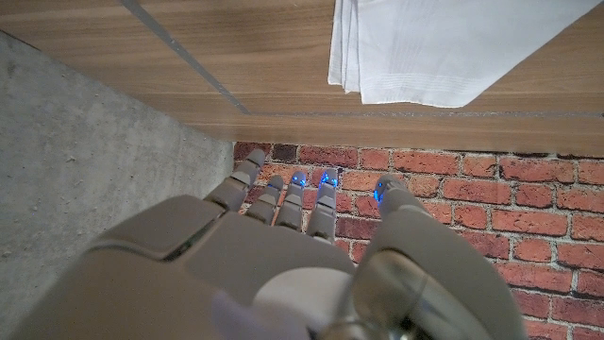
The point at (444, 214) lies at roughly 617mm from the camera.
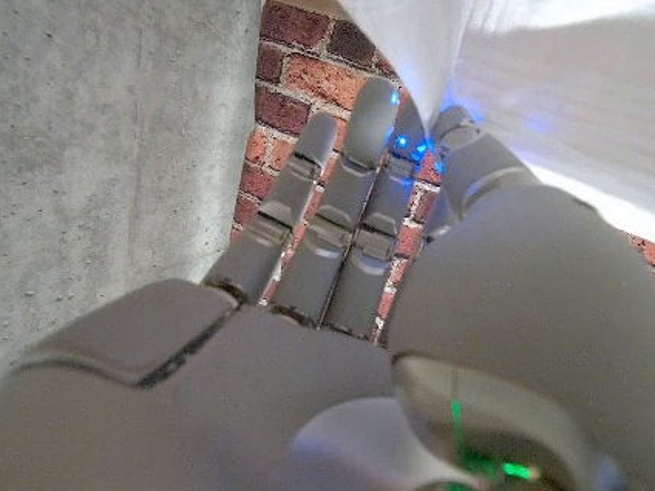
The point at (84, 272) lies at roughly 597mm from the camera.
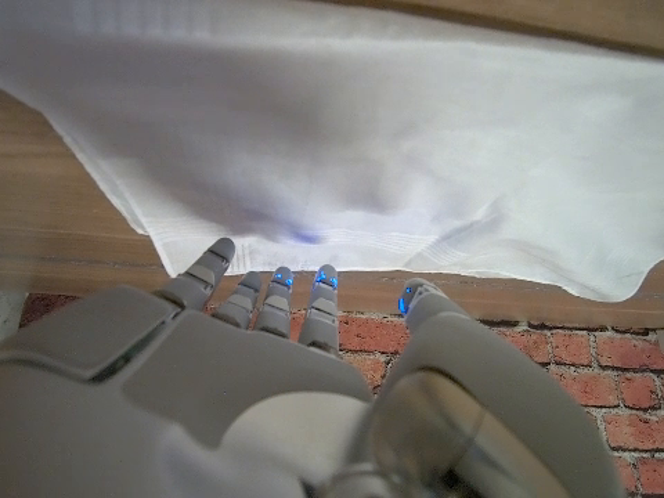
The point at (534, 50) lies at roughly 94mm from the camera.
